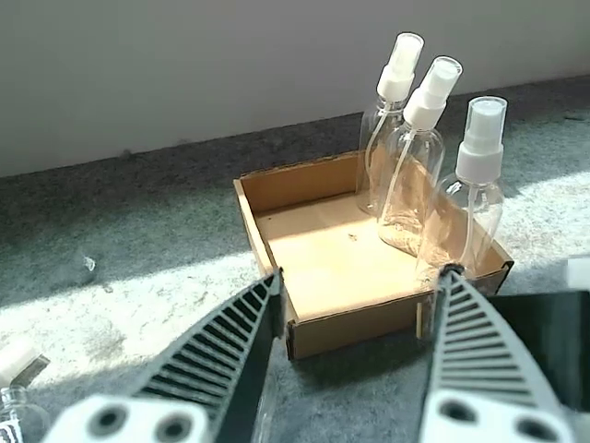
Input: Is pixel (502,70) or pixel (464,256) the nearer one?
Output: Pixel (464,256).
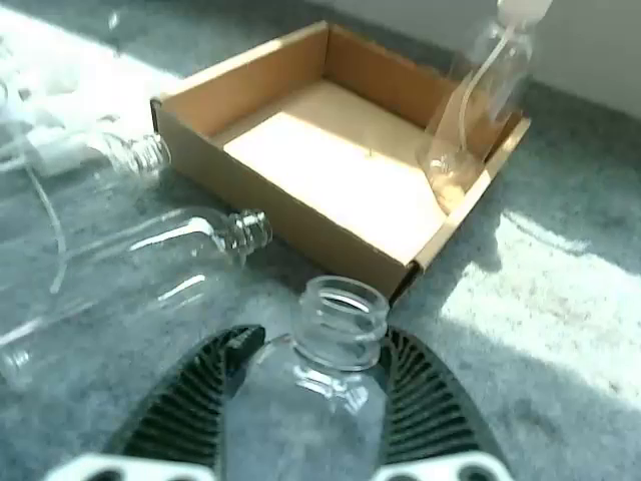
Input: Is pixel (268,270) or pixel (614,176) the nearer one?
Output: Pixel (268,270).
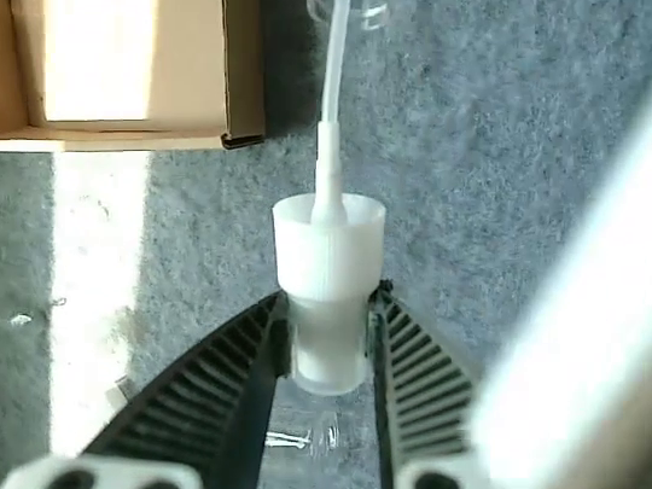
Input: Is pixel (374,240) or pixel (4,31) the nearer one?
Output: Pixel (374,240).
